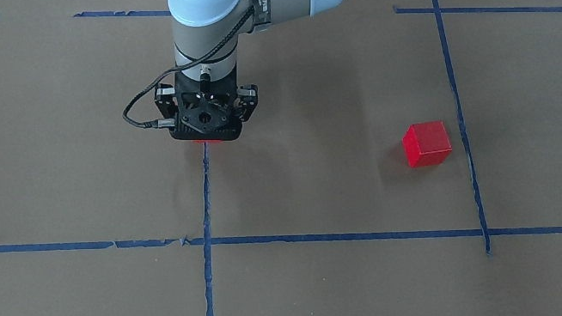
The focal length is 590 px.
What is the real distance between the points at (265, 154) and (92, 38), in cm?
34.9
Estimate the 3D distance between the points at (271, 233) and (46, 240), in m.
0.31
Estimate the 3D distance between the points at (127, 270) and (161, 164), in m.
0.17
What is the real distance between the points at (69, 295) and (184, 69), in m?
0.34
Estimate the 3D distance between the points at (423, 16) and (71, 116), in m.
0.61
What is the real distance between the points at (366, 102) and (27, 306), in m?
0.58
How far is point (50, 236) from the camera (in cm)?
82.9
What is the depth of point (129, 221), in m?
0.84
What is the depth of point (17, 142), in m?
0.89
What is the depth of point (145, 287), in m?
0.81
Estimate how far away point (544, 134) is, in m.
0.93
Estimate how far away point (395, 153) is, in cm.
90.9
